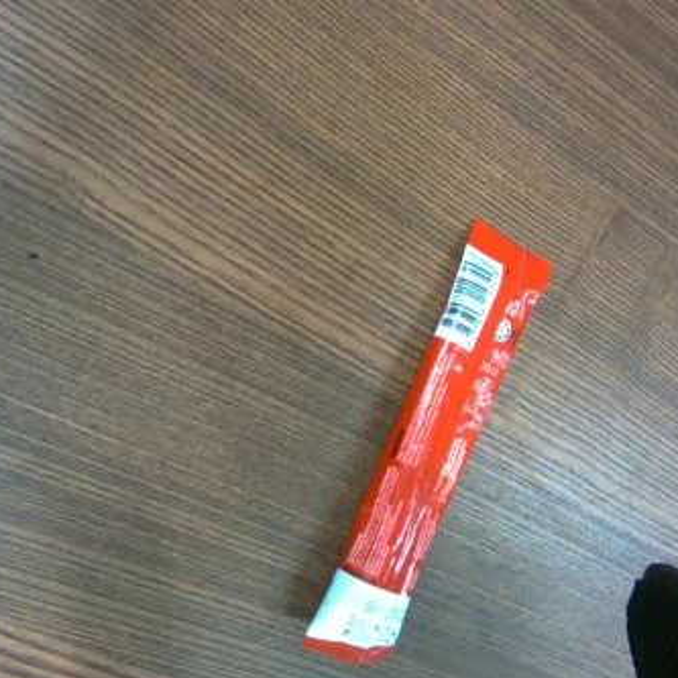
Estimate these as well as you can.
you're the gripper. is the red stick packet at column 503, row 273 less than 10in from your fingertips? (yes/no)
Yes

